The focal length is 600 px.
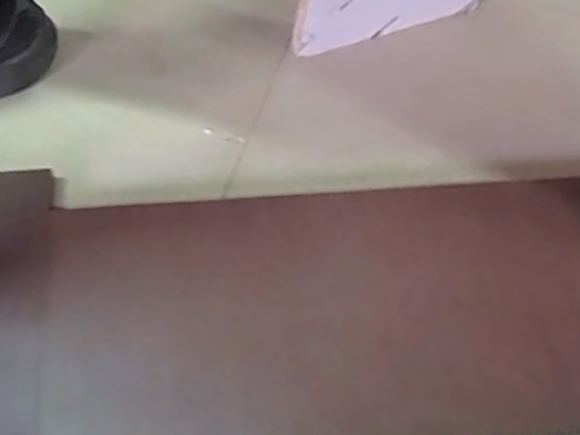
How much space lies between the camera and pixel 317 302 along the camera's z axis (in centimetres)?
49.2

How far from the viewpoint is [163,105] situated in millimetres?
575

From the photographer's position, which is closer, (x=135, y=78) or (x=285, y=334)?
(x=285, y=334)

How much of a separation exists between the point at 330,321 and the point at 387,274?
0.200 feet

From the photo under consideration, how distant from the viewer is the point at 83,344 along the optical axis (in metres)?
0.438

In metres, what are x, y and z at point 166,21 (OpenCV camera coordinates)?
(-0.133, -0.213, 0.632)

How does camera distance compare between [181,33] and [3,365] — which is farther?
[181,33]

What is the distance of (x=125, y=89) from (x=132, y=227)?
165 millimetres

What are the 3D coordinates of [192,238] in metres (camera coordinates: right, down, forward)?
(-0.082, 0.018, 0.501)

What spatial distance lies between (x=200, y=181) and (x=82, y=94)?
15.5 cm

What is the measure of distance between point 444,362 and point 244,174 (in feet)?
0.724

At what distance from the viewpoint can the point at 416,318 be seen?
0.497 meters

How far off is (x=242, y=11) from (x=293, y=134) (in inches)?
6.45

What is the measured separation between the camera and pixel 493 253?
0.540 meters

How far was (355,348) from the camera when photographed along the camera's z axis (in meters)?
0.481

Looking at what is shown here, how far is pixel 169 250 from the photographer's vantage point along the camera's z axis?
490 millimetres

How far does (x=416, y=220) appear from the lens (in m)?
0.544

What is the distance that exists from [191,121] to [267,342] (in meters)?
0.224

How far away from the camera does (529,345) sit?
510 mm

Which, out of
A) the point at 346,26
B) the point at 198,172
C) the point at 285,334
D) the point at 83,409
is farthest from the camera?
the point at 346,26

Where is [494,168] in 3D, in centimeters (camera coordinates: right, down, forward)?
(17.3, -4.5, 58.7)

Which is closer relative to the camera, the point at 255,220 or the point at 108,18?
the point at 255,220

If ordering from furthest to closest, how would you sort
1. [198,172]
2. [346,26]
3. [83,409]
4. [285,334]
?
[346,26] → [198,172] → [285,334] → [83,409]
